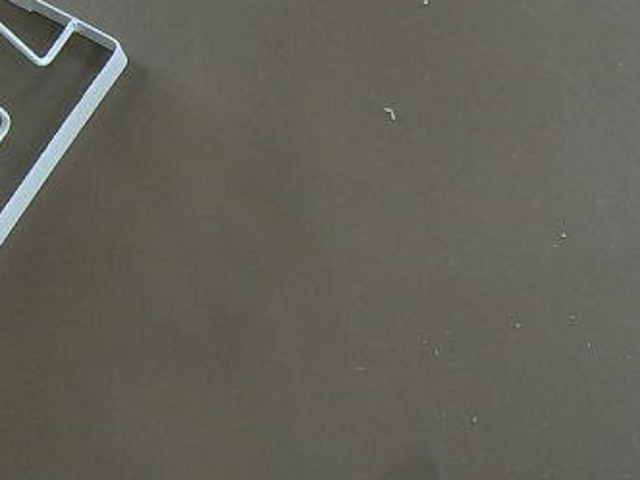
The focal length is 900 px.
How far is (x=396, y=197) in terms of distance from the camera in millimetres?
419

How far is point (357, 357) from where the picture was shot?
39.9cm

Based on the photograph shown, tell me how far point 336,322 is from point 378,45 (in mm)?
140

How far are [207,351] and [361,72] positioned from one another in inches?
5.99

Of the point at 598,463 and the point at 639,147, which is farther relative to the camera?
the point at 639,147

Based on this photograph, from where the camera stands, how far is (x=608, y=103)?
429 mm

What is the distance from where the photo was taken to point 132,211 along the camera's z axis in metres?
0.42

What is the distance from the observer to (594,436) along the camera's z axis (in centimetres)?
38.6

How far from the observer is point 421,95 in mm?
432

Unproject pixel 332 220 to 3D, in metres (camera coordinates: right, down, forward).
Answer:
(0.006, -0.009, 0.416)

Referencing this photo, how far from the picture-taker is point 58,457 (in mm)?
393

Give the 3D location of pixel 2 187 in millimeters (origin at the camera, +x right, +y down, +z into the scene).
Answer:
(-143, -24, 424)

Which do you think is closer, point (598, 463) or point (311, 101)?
point (598, 463)

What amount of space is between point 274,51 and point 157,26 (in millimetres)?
58

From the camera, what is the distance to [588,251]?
40.8 centimetres

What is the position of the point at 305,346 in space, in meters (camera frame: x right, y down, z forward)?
(-0.006, 0.047, 0.401)

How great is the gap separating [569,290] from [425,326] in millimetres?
69

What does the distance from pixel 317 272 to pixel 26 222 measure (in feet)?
0.44

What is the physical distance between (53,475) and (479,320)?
193 millimetres

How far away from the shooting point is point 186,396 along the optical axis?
0.40 m

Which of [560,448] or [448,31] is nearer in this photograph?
[560,448]
